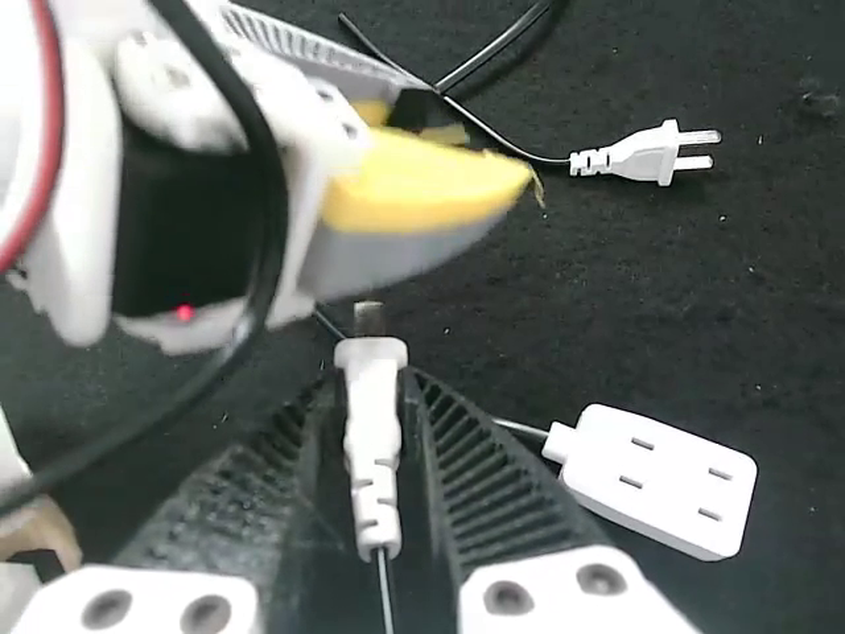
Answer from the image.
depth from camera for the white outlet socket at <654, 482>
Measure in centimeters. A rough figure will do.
17
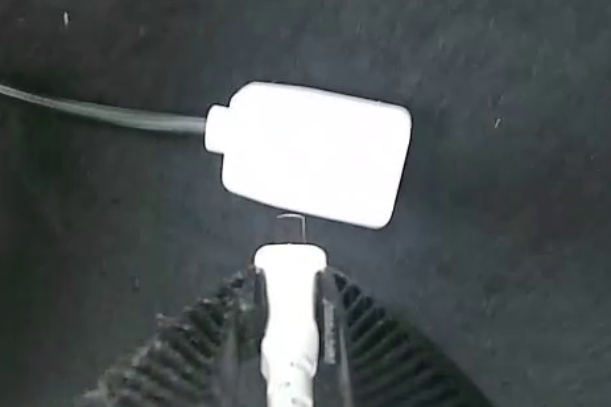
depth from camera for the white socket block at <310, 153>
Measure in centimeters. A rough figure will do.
16
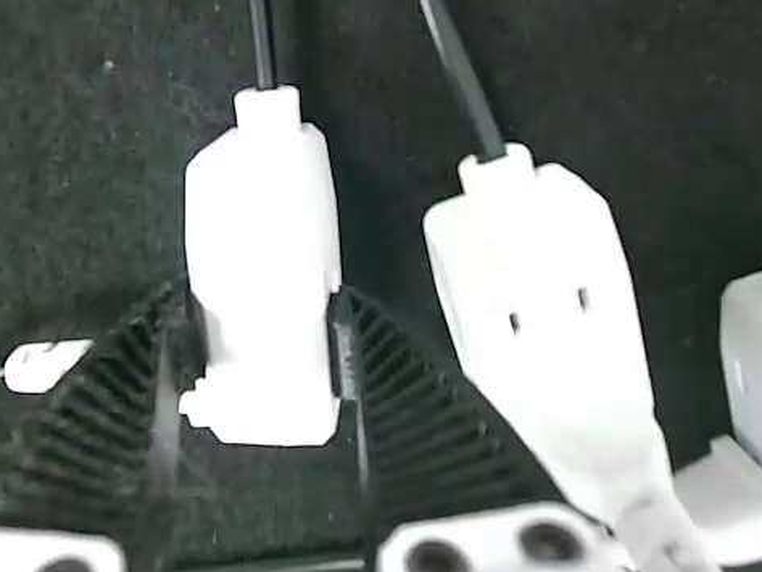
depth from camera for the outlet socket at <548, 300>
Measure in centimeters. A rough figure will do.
12
